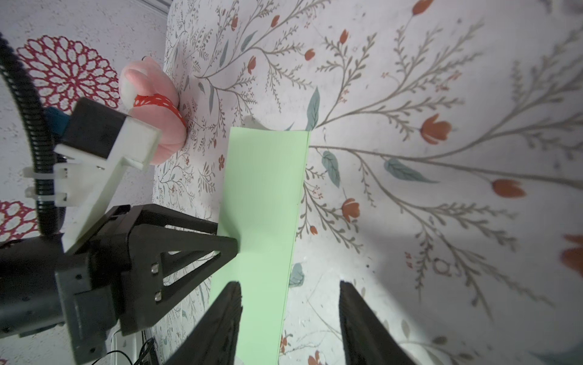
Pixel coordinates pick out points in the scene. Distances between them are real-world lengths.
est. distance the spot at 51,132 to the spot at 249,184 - 13.0 centimeters
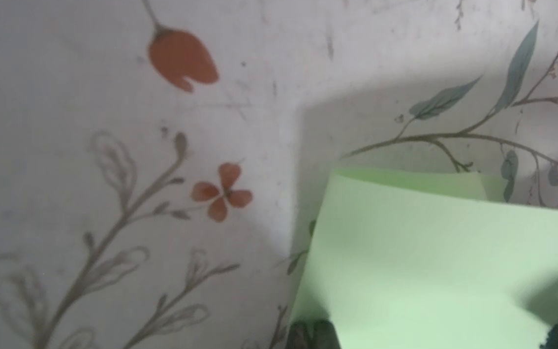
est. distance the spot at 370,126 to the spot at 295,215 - 2.8 centimeters
